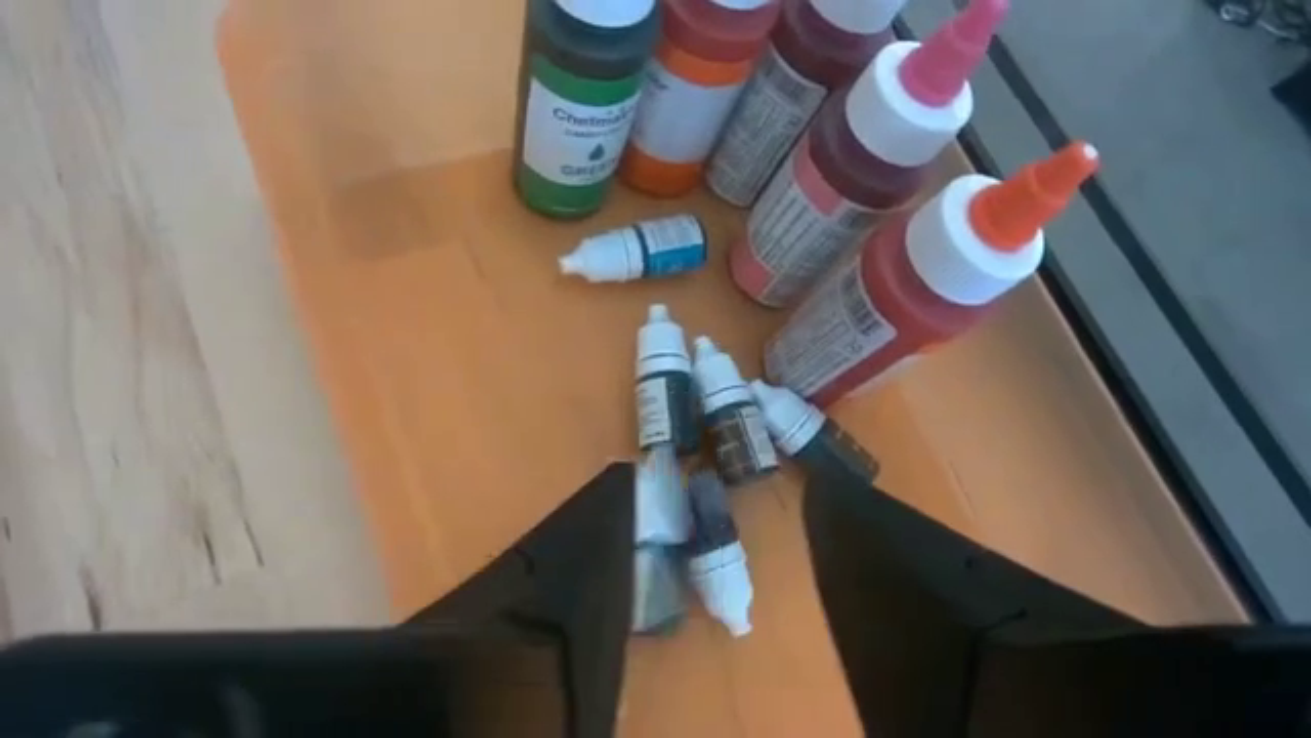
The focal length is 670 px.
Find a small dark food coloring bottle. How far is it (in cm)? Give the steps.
Location: (734, 423)
Edges: (706, 337), (753, 479)
Size in the image = √((753 - 706)² + (479 - 337)²) = 150 px
Physical size ≈ 4.8 cm
Depth = focal length · physical size / size in the image = 670 · 4.8 / 150 = 21.4 cm
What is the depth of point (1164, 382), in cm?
140.9
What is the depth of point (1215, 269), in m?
1.58
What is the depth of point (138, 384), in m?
0.18
